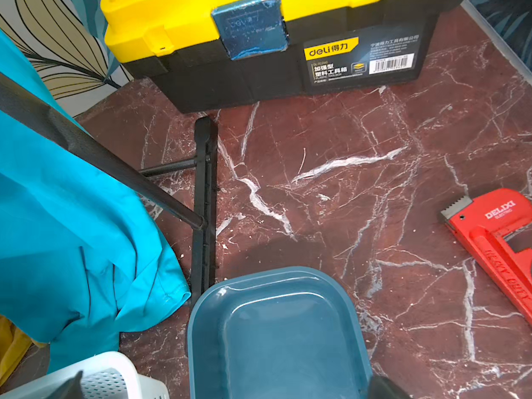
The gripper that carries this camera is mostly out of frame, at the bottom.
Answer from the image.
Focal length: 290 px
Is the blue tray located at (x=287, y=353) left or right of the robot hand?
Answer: right
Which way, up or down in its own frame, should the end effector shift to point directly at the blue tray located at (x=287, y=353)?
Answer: down
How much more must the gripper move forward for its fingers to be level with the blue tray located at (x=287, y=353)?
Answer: approx. 16.2cm
